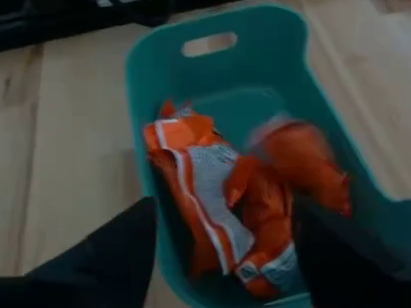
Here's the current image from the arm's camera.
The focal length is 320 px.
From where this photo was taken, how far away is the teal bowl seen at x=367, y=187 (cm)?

15.6

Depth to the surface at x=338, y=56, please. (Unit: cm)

24.9

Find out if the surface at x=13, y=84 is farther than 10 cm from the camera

yes

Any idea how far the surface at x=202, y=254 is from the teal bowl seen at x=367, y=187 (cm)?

8.4

